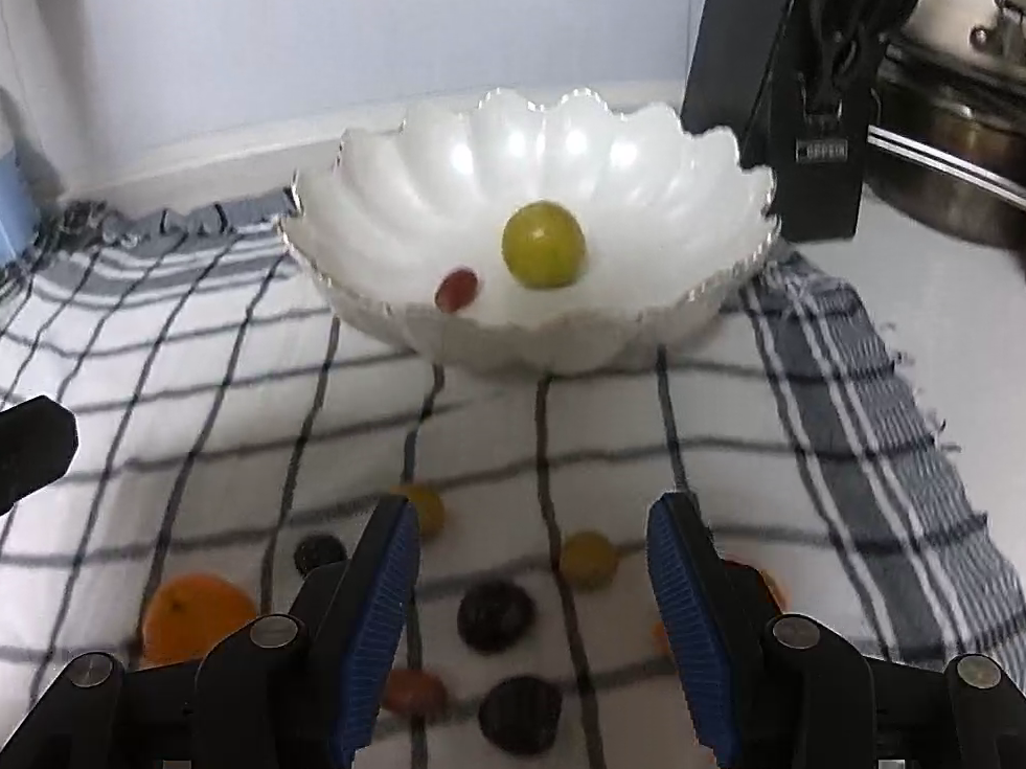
How much jaw opening does the green round fruit near (544, 250) require?
a: 5cm
b: 2cm
c: 1cm
=> a
Does the white scalloped bowl near (416, 202) or the knife block near (753, 47) sit farther from the camera?
a: the white scalloped bowl
b: the knife block
=> a
Distance from the knife block near (753, 47) to the white scalloped bowl near (416, 202)?
a: 54cm
b: 5cm
c: 11cm
d: 25cm
=> d
